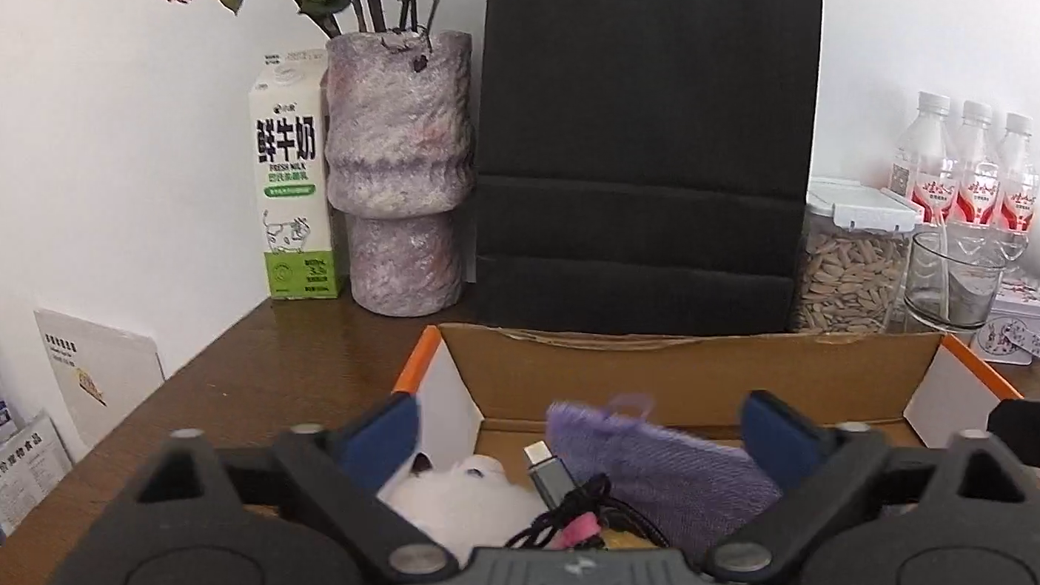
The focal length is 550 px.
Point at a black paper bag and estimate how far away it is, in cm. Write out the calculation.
Location: (650, 91)
Edge pixels: (480, 120), (811, 141)
Span in pixels = √((811 - 480)² + (141 - 120)²) = 332 px
Real span ≈ 25.1 cm
Distance = focal length · real span / span in pixels = 550 · 25.1 / 332 = 41.6 cm
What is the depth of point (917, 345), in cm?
31.2
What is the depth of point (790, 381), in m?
0.320
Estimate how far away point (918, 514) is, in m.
0.060
